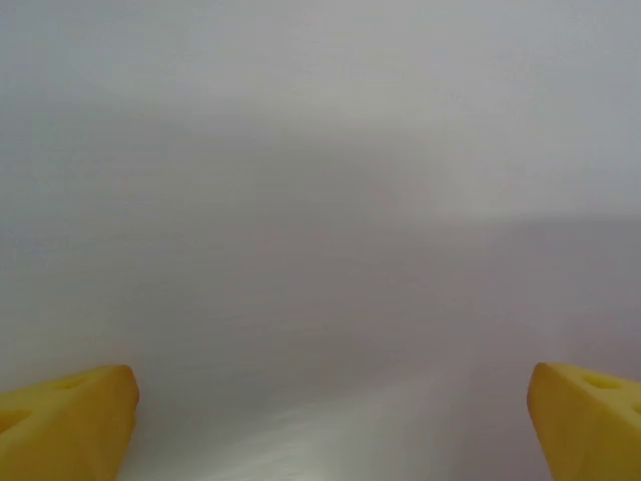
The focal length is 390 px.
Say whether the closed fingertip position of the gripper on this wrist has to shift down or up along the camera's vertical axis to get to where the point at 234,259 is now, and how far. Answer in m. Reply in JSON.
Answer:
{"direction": "up", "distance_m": 0.029}

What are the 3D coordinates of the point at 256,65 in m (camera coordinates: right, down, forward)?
(-0.019, -0.056, 0.125)

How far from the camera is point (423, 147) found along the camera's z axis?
0.492 feet

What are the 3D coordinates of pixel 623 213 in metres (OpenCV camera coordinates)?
(0.162, -0.014, 0.205)

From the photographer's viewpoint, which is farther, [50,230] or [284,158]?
[284,158]

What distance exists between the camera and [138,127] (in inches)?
4.20

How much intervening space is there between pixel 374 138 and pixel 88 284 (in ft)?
0.330

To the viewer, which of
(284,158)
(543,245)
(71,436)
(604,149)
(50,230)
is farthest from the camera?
(604,149)

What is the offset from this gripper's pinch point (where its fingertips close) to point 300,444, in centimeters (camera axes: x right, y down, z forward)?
(-0.7, 2.5, 2.1)

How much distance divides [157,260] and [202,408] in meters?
0.041

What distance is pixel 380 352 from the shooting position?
0.426 ft

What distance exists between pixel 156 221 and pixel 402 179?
0.279 ft

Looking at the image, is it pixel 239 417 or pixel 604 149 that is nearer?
pixel 239 417

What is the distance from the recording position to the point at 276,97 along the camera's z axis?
4.97 inches

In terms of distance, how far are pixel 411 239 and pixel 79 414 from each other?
4.30 inches

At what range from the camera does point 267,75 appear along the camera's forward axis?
0.126m

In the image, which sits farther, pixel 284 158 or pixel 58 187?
pixel 284 158

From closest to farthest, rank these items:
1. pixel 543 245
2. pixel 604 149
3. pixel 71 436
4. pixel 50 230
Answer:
pixel 71 436 < pixel 50 230 < pixel 543 245 < pixel 604 149

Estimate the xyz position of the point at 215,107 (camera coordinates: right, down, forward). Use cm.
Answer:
(-3.0, -4.0, 11.7)

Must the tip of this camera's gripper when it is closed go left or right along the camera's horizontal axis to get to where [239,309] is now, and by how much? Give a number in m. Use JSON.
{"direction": "left", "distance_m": 0.024}

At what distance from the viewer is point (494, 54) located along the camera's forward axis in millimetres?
176

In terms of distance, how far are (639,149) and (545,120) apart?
0.081 m

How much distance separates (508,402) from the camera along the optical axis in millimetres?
152

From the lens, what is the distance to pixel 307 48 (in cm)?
13.4

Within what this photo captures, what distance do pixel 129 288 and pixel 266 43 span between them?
3.42 inches

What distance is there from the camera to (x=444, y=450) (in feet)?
0.445

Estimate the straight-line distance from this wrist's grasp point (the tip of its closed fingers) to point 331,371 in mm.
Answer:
29
